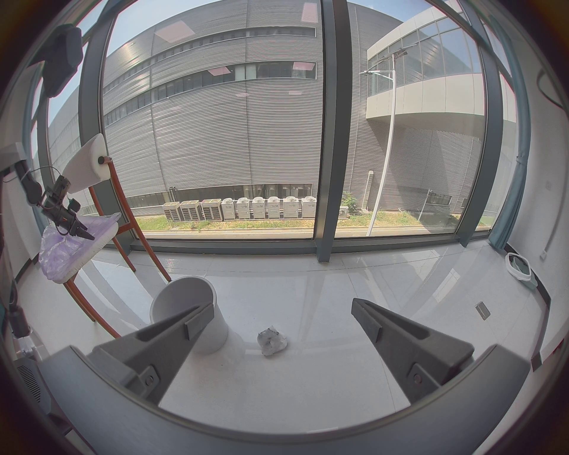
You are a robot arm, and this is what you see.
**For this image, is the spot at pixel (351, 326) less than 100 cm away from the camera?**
yep

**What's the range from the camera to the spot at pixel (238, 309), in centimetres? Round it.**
That's 62 cm.

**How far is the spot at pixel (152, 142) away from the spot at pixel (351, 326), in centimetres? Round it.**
Around 136 cm, point to point.

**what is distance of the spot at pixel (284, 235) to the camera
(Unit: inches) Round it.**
It's about 38 in away.

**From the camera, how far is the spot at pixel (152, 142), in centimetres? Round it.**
63 cm from the camera.

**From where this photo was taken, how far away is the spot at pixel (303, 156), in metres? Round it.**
Depth: 0.73 m.

